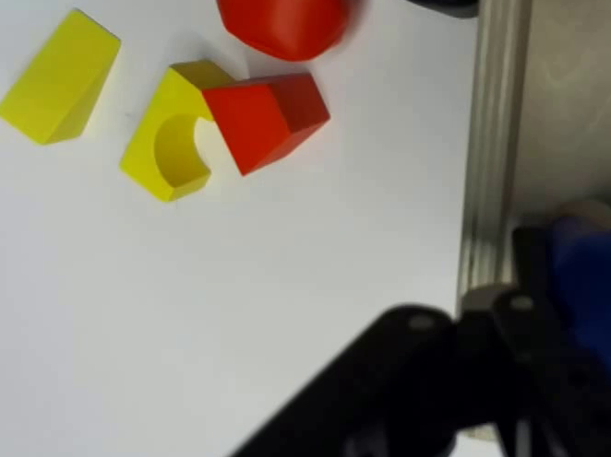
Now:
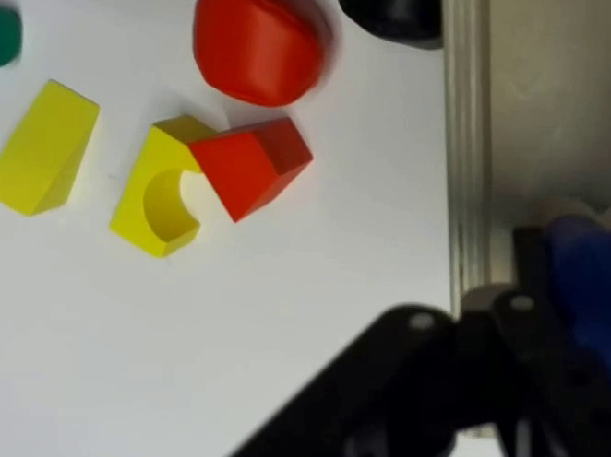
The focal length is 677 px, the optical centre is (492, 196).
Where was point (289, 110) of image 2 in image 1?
[309, 66]
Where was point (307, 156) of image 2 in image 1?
[324, 115]
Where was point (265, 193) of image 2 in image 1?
[276, 149]
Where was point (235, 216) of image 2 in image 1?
[244, 170]
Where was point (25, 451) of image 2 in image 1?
[22, 376]
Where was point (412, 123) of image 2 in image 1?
[434, 93]
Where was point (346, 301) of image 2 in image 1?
[349, 268]
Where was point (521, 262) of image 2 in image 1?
on the gripper
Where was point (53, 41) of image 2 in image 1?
out of view
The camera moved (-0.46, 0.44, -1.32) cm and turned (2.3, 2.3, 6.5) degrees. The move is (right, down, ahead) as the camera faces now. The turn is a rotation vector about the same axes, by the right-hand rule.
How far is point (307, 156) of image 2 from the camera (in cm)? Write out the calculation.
Match in image 1: (324, 115)
Lens distortion: small
With the camera's turn undone = (324, 115) rotated by (-2.3, -2.3, -6.5) degrees = (289, 163)
Shift in x = 289 - 307 = -18 px
Pixels from centre = 289 - 492 = -203 px
Depth = (focal length * move right - pixels from centre * move ahead) / shift = (677 * (-0.46) - (-203) * (-1.32)) / (-18) = (-311.42 - 267.96) / (-18) = -579.38 / (-18) = 32.2 cm
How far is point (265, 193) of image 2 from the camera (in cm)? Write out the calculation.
Match in image 1: (276, 149)
Lens distortion: small
With the camera's turn undone = (276, 149) rotated by (-2.3, -2.3, -6.5) degrees = (244, 202)
Shift in x = 244 - 265 = -21 px
Pixels from centre = 244 - 492 = -248 px
Depth = (focal length * move right - pixels from centre * move ahead) / shift = (677 * (-0.46) - (-248) * (-1.32)) / (-21) = (-311.42 - 327.36) / (-21) = -638.78 / (-21) = 30.4 cm
